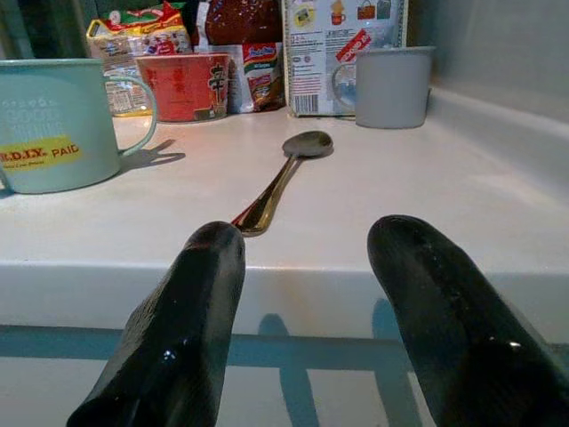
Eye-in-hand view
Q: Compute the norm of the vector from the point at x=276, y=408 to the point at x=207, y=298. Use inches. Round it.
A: Around 6 inches
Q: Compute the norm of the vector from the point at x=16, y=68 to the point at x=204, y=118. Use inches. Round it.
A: Around 11 inches
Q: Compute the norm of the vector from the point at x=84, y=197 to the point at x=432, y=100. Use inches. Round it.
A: Around 14 inches
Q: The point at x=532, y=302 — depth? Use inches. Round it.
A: Around 5 inches
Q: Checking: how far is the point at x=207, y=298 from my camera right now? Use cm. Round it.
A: Around 7 centimetres
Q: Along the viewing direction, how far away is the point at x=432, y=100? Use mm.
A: Around 391 millimetres
